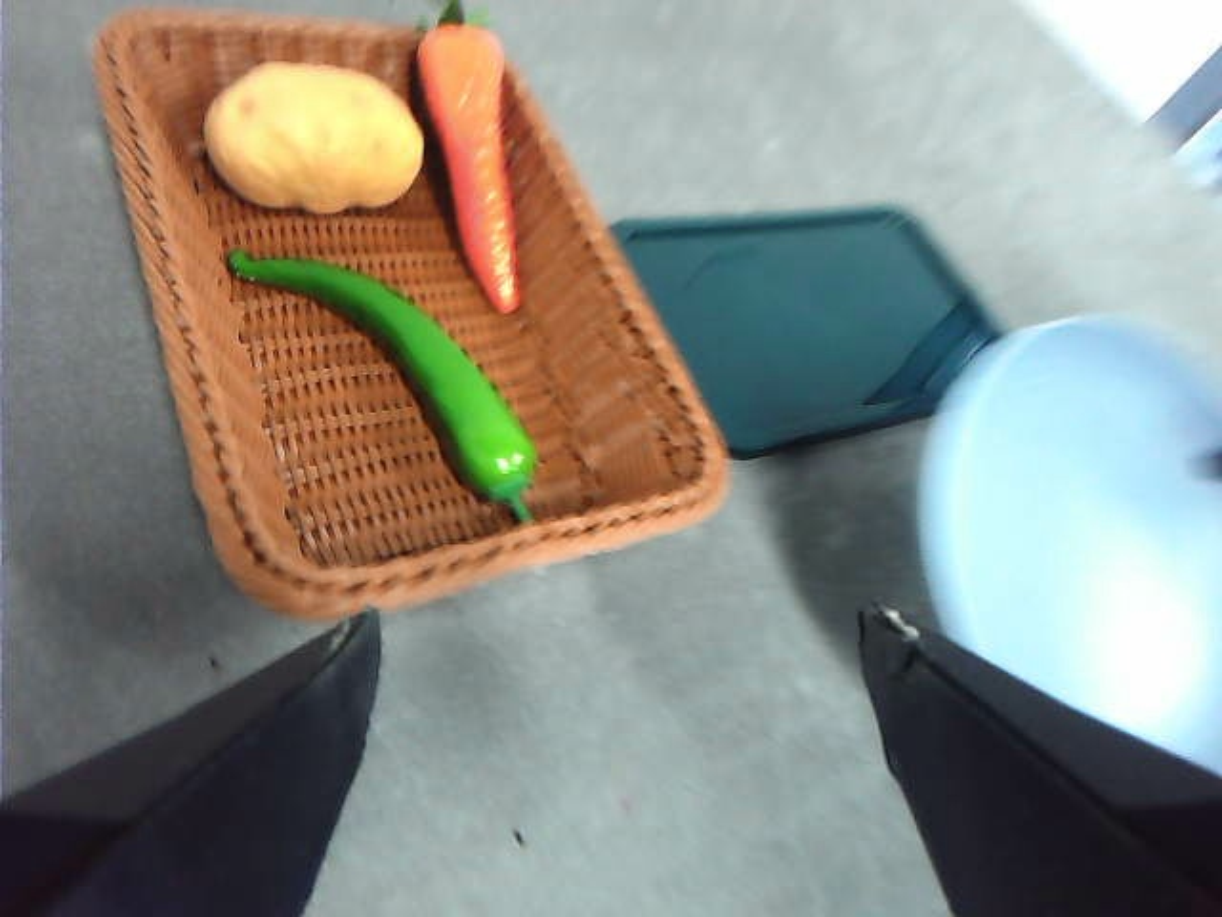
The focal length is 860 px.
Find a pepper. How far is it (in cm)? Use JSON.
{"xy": [411, 356], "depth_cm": 36.0}
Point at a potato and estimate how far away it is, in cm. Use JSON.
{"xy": [310, 134], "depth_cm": 36.8}
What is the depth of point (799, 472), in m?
0.453
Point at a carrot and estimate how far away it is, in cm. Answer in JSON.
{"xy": [474, 161], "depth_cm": 41.0}
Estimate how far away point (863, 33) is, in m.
0.752
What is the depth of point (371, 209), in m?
0.426
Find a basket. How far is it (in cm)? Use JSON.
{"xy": [212, 440], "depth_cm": 28.4}
